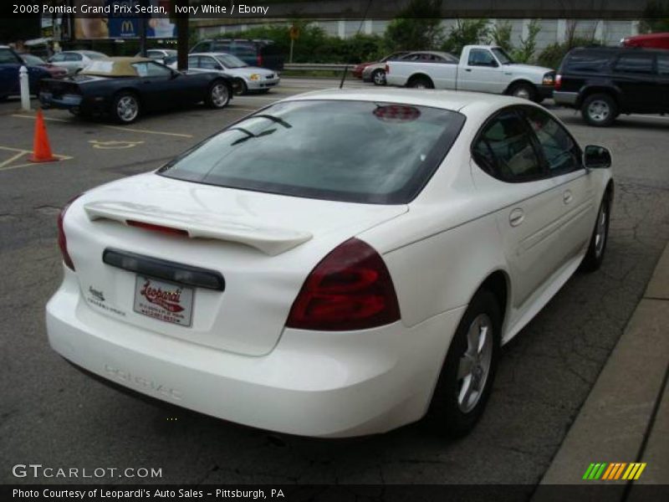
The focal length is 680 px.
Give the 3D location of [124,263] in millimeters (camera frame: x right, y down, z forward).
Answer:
(-836, 48, 2689)

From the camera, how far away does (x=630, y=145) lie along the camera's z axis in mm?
12547

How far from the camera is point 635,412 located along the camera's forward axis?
334 cm

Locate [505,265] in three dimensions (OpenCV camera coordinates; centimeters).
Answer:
(81, 7, 321)

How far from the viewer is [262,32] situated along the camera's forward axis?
156 ft

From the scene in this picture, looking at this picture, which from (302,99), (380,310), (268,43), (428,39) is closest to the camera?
(380,310)

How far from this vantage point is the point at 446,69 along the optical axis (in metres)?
20.0

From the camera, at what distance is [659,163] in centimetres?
1065

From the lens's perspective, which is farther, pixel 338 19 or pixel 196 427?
pixel 338 19

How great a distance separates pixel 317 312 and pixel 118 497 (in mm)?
1173

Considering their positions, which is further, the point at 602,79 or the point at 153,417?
the point at 602,79

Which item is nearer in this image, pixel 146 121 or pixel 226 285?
pixel 226 285

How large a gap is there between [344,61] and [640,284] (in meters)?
38.0

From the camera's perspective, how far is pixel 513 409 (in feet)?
11.1

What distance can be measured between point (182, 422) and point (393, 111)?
1.90m

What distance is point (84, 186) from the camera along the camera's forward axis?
868 centimetres

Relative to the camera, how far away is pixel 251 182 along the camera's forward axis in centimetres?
312

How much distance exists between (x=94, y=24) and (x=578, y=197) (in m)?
55.8

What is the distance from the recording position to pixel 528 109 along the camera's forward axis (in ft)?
13.7

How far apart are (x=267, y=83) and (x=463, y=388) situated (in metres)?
20.1

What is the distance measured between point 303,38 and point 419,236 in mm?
43306

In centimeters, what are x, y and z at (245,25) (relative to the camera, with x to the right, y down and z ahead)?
(-704, -1782, 5350)

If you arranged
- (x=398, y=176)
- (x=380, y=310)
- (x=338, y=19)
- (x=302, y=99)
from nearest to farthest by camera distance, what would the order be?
(x=380, y=310)
(x=398, y=176)
(x=302, y=99)
(x=338, y=19)
